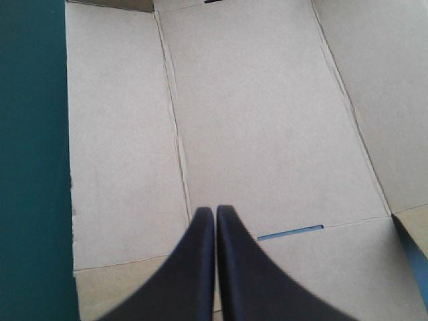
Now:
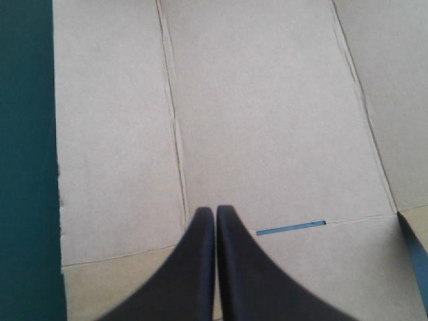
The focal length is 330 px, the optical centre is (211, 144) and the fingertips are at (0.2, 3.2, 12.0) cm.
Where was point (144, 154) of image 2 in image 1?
[150, 167]
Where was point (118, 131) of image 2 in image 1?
[126, 146]
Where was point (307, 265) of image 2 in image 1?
[308, 267]
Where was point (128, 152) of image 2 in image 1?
[135, 165]
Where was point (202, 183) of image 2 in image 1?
[204, 193]
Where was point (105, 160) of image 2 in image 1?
[114, 173]
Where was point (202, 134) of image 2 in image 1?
[204, 148]
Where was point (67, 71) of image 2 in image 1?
[79, 94]
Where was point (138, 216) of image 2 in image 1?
[145, 224]
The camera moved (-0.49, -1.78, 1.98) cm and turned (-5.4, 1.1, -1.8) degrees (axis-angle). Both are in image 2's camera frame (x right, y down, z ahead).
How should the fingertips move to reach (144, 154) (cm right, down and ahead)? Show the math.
Same point in image 1: (150, 167)
Lens distortion: small
Without the rotation = (150, 167) rotated by (5.4, -1.1, 1.8) degrees = (143, 134)
Shift in y = 134 − 154 = -20 px
Pixels from centre = 134 − 144 = -10 px
Depth = (focal length × move down − pixels from centre × move ahead) ÷ shift = (330 × (-1.78) − (-10) × 1.98) ÷ (-20) = (-587.4 − (-19.8)) ÷ (-20) = -567.6 ÷ (-20) = 28.4 cm
Right of the camera = (x − centre x) × depth ÷ focal length = (144 − 211) × 28.4 ÷ 330 = -5.8 cm
Down from the camera = (y − centre y) × depth ÷ focal length = (154 − 144) × 28.4 ÷ 330 = 0.9 cm
Offset = (right, down, depth) − fingertips = (-5.8, 0.9, 28.4) − (0.2, 3.2, 12.0) = (-6.0, -2.3, 16.4) cm
Between the fingers? no
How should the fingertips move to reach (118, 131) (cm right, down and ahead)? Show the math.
Same point in image 1: (126, 146)
Lens distortion: small
Without the rotation = (126, 146) rotated by (5.4, -1.1, 1.8) degrees = (119, 112)
Shift in y = 112 − 131 = -19 px
Pixels from centre = 112 − 144 = -32 px
Depth = (focal length × move down − pixels from centre × move ahead) ÷ shift = (330 × (-1.78) − (-32) × 1.98) ÷ (-19) = (-587.4 − (-63.36)) ÷ (-19) = -524.04 ÷ (-19) = 27.6 cm
Right of the camera = (x − centre x) × depth ÷ focal length = (118 − 211) × 27.6 ÷ 330 = -7.8 cm
Down from the camera = (y − centre y) × depth ÷ focal length = (131 − 144) × 27.6 ÷ 330 = -1.1 cm
Offset = (right, down, depth) − fingertips = (-7.8, -1.1, 27.6) − (0.2, 3.2, 12.0) = (-8.0, -4.3, 15.6) cm
Between the fingers? no
